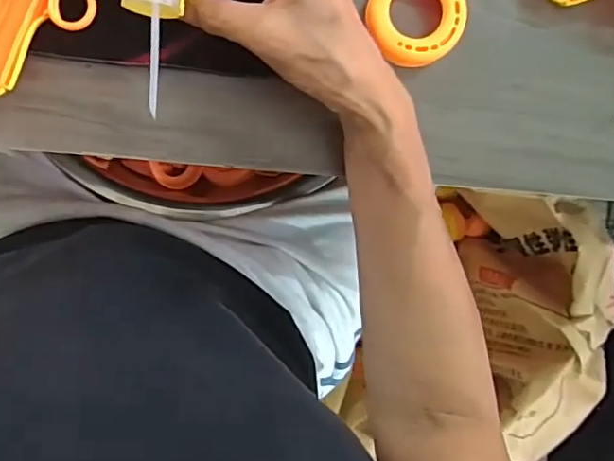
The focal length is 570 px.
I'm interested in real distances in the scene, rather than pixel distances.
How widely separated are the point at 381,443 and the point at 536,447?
1.297ft

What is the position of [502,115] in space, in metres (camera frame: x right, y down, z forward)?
(0.123, -0.075, 0.381)

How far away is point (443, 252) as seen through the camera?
1.086 feet

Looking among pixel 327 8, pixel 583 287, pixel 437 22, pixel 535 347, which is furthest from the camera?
pixel 535 347

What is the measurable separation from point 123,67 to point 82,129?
0.045 meters

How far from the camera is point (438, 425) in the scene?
34.0 centimetres

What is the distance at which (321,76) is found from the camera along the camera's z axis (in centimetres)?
28.7

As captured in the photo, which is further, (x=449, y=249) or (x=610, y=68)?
(x=610, y=68)

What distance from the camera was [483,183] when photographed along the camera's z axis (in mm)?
399

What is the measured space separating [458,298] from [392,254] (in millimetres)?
45

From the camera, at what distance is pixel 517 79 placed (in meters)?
0.373

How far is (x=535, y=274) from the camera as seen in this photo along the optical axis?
763 mm

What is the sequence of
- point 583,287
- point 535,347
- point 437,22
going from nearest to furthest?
point 437,22, point 583,287, point 535,347

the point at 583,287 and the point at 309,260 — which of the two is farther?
the point at 583,287

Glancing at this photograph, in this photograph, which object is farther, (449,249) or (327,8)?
(449,249)

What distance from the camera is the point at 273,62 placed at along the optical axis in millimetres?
290

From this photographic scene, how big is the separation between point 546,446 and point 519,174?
1.392ft

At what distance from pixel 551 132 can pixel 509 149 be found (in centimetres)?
2.7

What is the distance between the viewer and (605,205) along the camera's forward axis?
1.209 meters

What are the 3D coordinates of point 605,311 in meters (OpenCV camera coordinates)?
(0.303, 0.079, 0.648)

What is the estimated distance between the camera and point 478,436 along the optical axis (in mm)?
334

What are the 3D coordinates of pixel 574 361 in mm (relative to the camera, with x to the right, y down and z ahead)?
(265, 128, 637)

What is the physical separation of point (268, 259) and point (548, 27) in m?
0.262
